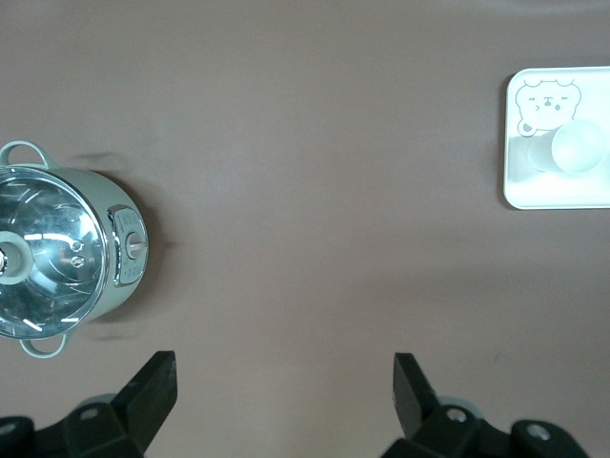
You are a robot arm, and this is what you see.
tray position in the image:
(553, 197)
closer to viewer pixel (133, 390) vs pixel (265, 240):
pixel (133, 390)
pixel (44, 303) distance to camera:
55.6 cm
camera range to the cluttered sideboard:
no cluttered sideboard in view
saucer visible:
false
pixel (518, 379) vs the cup closest:
the cup
